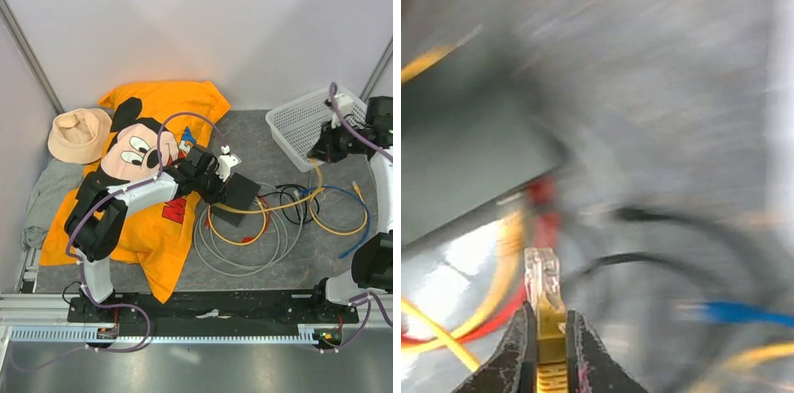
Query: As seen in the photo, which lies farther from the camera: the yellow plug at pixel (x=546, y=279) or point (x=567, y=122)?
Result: point (x=567, y=122)
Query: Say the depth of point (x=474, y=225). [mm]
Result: 400
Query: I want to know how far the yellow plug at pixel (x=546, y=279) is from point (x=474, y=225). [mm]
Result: 267
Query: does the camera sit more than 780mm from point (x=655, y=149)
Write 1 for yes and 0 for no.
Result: 0
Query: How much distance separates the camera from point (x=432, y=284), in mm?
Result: 402
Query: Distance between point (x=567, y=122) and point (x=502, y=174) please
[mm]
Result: 67
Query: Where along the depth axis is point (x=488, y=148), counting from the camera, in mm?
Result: 363
